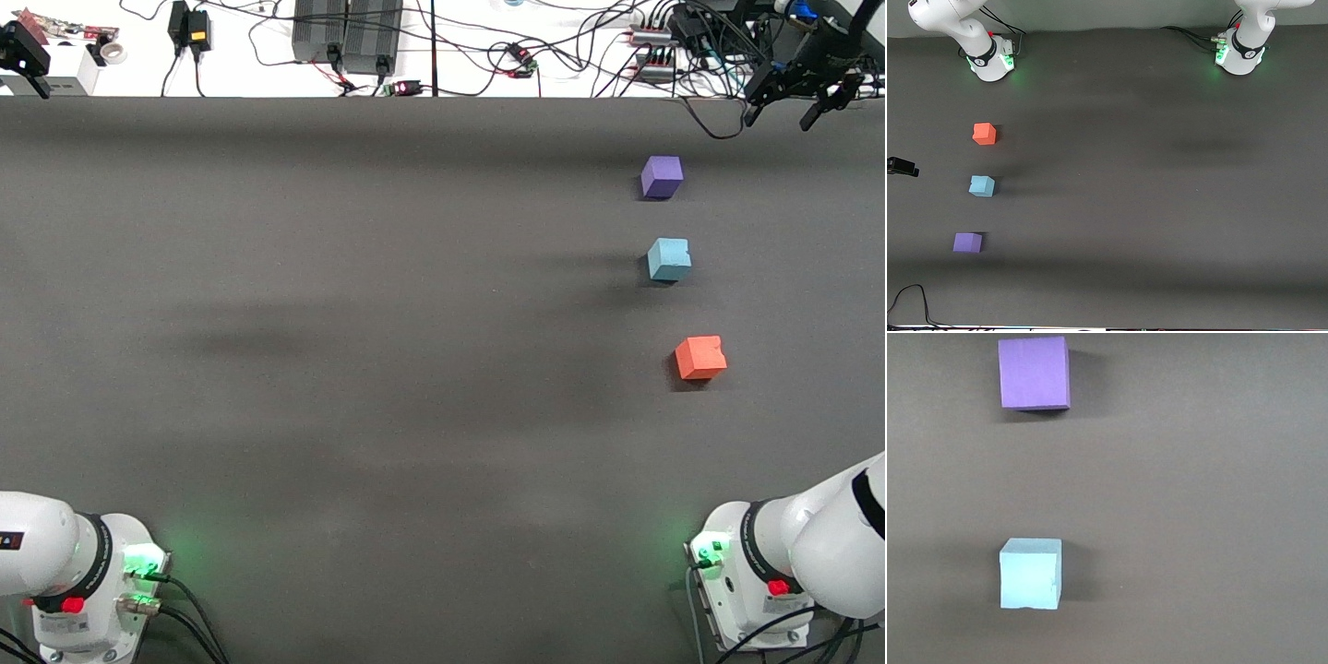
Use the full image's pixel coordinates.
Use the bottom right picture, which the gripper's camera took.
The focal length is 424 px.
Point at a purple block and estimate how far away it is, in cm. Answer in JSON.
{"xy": [1033, 371], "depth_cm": 38.5}
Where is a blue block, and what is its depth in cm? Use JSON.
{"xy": [1031, 573], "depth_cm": 42.5}
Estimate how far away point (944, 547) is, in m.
0.490
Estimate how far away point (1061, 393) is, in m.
0.390
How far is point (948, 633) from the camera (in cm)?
51.4
